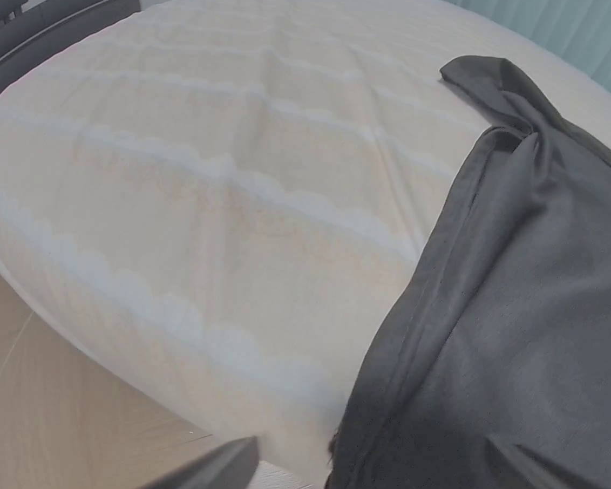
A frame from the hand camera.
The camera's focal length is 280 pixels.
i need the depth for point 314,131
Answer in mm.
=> 179 millimetres
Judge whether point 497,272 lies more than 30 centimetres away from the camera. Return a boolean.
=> false
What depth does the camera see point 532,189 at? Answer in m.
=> 0.154 metres
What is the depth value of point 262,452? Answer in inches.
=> 4.0 inches
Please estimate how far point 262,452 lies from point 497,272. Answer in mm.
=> 138 millimetres
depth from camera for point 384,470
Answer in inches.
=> 3.2 inches
